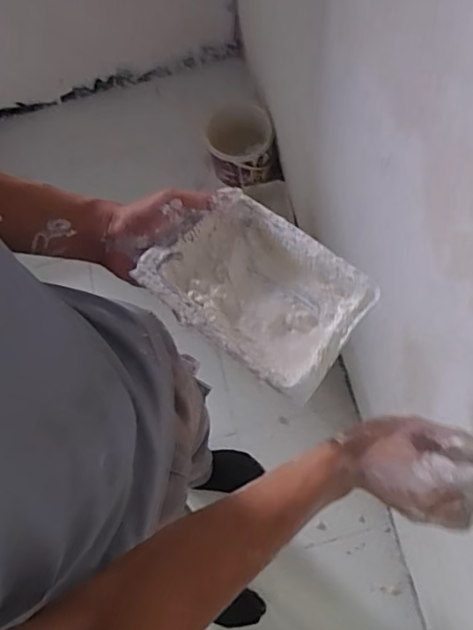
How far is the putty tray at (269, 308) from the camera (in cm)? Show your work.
Edge pixels: (148, 249), (328, 373)
Real span ≈ 18.7 cm
Span in pixels = √((328 - 148)² + (373 - 249)²) = 219 px
Focal length ≈ 540 px
Depth = focal length · real span / span in pixels = 540 · 18.7 / 219 = 46.1 cm
